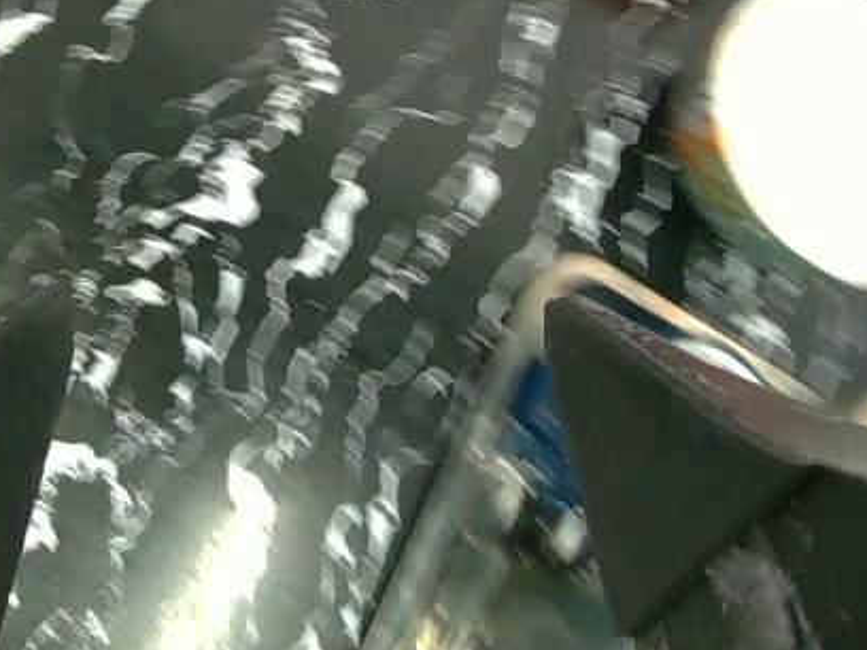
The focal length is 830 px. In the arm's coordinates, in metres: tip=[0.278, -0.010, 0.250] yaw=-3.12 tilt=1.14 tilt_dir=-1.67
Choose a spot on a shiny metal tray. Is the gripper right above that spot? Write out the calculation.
Shiny metal tray: at (491, 619)
Spot straight below the gripper: (173, 376)
Gap right in the picture ≈ 0.151 m
Gap up in the picture ≈ -0.107 m
Picture right, in the arm's axes = (cos(yaw), sin(yaw)) = (cos(-3.12), sin(-3.12)) = (-1.000, -0.022)
Picture up, in the arm's axes = (-sin(yaw), cos(yaw)) = (0.022, -1.000)
Move = gap right · picture right + gap up · picture up = 0.151 · (-1.000, -0.022) + (-0.107) · (0.022, -1.000) = (-0.153, 0.104) m
Target = tip + move = (0.278, -0.010) + (-0.153, 0.104) = (0.125, 0.094) m
Length of the move = √((-0.153)² + 0.104²) = 0.185 m
Lined up (within 0.02 m)? 0.185 ≥ 0.02, so no
